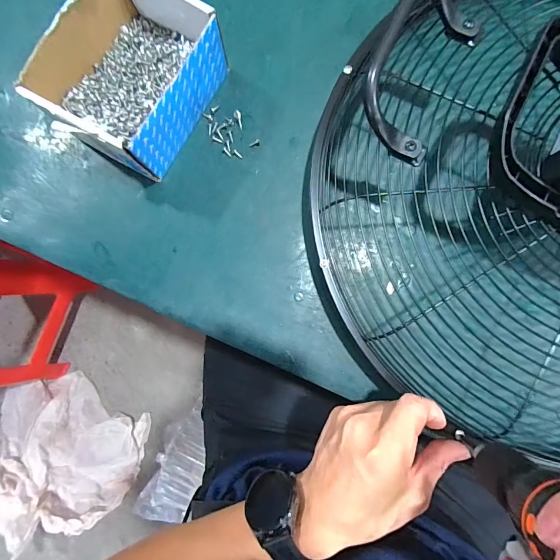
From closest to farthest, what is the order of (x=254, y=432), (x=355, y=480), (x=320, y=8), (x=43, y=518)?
(x=355, y=480) → (x=320, y=8) → (x=254, y=432) → (x=43, y=518)

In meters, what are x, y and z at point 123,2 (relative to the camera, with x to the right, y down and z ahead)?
(-0.138, -0.246, 0.305)

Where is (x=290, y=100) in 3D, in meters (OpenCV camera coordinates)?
(0.010, -0.177, 0.342)

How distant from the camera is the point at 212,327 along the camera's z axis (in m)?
0.33

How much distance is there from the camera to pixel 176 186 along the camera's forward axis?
13.27 inches

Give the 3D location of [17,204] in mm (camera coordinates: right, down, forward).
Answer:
(-256, -74, 341)

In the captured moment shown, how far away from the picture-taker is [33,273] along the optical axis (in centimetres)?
87.0

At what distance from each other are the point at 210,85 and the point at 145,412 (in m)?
1.02

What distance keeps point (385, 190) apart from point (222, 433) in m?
0.35

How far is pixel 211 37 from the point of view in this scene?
276 millimetres

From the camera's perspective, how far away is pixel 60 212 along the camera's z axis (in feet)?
1.12

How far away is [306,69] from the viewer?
1.134 feet

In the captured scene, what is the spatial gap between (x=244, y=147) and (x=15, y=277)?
2.506 ft

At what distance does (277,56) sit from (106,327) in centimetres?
102.5

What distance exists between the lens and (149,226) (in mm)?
335

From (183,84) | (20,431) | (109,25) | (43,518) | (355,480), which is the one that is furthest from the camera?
(20,431)

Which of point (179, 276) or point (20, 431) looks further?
point (20, 431)

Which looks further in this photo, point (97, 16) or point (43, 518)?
point (43, 518)

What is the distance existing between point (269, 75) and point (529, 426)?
15.86 inches

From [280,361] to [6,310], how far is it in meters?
1.18

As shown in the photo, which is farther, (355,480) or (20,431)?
(20,431)

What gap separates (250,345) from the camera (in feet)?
1.07

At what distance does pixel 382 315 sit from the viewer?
32.6 cm
